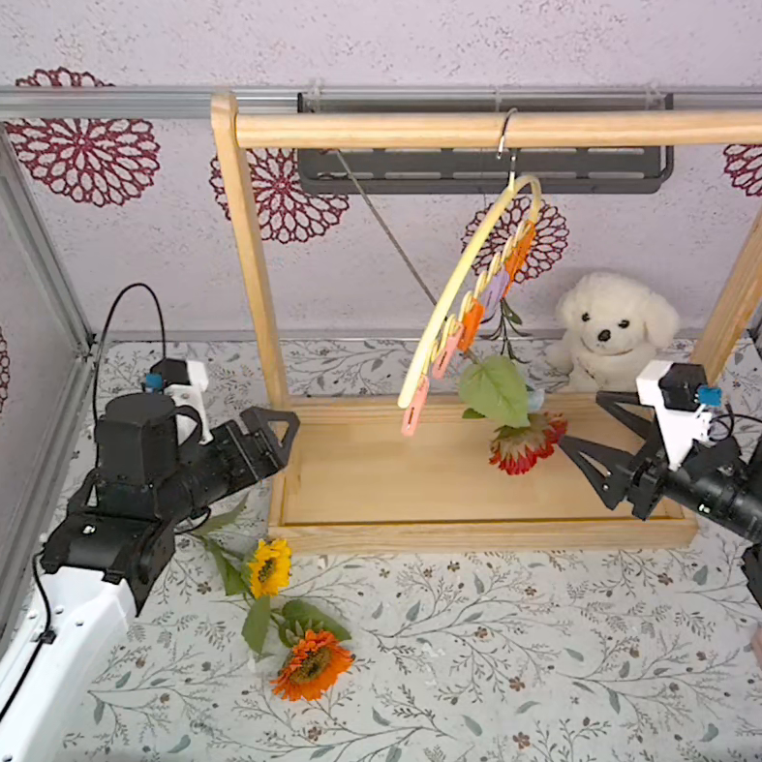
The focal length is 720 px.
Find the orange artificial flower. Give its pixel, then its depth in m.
(318, 659), 0.844 m
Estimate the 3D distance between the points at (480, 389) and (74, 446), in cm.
66.5
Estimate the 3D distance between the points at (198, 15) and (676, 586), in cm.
94.1
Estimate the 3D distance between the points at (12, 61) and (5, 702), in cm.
81.4
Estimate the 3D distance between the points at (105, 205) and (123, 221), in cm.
3.4
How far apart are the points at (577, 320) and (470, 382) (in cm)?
29.9
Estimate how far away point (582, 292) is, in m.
1.024
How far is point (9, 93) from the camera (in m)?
0.939
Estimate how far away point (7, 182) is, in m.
1.016
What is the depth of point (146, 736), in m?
0.830
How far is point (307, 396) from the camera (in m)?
1.159
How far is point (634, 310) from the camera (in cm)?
100.2
